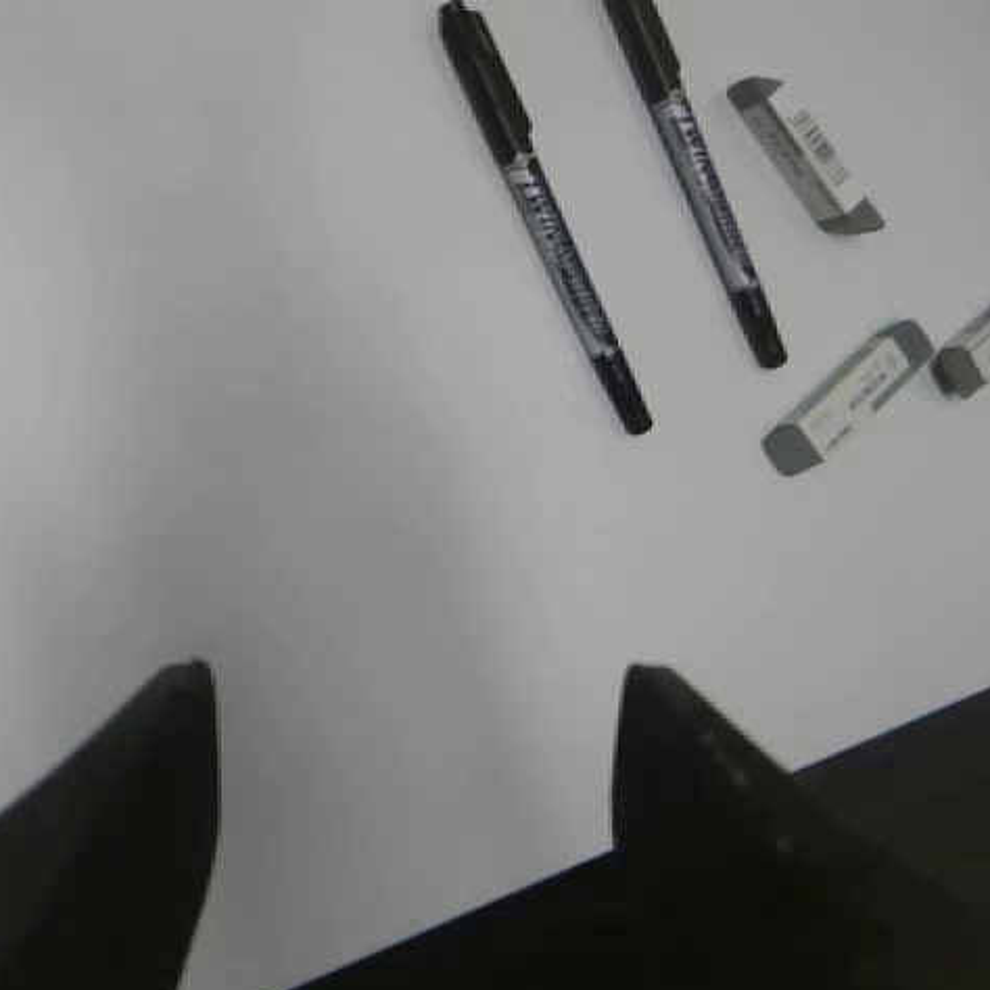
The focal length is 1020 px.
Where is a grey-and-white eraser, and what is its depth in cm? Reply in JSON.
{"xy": [784, 126], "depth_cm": 31.9}
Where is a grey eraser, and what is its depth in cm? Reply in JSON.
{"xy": [821, 422], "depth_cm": 32.9}
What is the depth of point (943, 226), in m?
0.352
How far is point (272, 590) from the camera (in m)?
0.289
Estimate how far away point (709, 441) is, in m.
0.328
